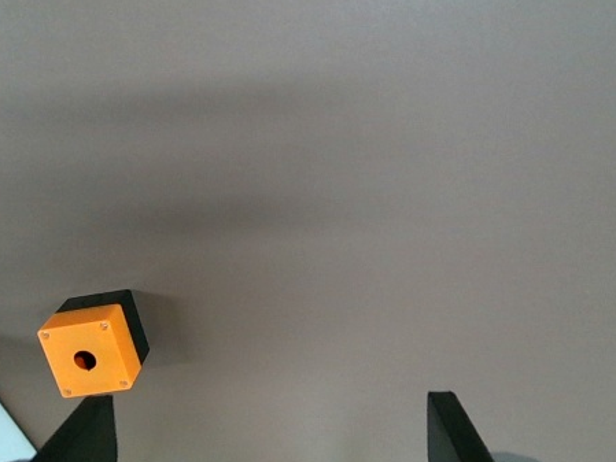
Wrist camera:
How far off is the orange box at <93, 343> from whoever took this picture? around 50.0 centimetres
What left-right shift would put the TCP in line with the orange box at <93, 343>? left: 18.7 centimetres
